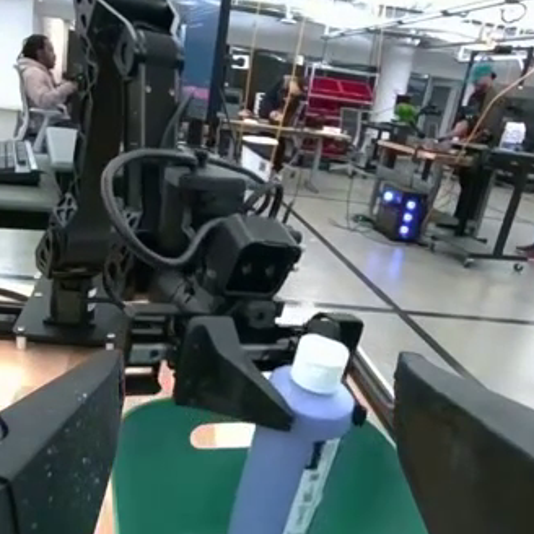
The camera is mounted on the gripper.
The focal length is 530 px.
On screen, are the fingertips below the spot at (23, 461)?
No.
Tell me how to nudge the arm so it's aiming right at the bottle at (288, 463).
0.037m to the right and 0.143m down.
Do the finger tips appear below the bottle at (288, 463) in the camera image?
No.
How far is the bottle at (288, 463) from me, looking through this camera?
It's about 0.296m away.
